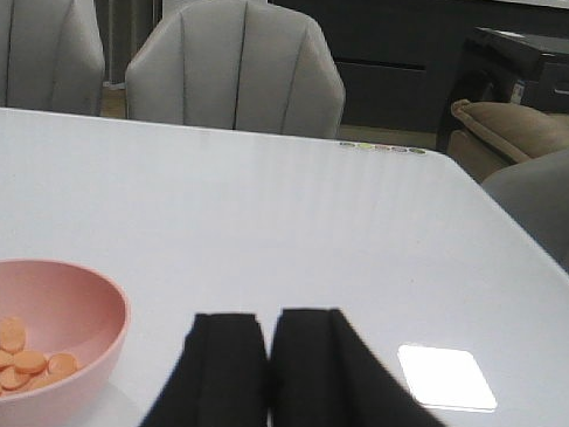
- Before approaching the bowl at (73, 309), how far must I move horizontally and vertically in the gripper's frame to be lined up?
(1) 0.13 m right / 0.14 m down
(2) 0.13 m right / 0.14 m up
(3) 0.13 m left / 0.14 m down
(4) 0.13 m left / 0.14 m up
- (3)
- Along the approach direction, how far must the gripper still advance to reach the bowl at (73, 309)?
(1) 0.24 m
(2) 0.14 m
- (1)
